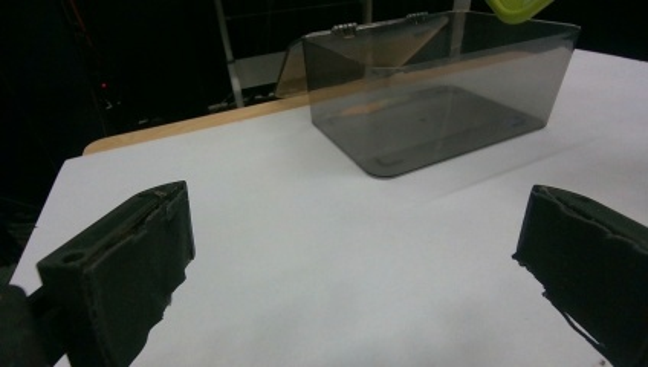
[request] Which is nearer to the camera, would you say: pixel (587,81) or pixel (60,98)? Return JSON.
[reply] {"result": "pixel (587,81)"}
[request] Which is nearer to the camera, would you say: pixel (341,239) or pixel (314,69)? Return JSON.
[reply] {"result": "pixel (341,239)"}
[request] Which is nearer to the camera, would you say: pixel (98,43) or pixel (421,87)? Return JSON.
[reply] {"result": "pixel (421,87)"}
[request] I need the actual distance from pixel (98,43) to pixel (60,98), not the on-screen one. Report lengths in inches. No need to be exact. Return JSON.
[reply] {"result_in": 26}
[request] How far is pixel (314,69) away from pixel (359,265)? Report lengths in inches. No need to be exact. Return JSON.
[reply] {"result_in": 9}
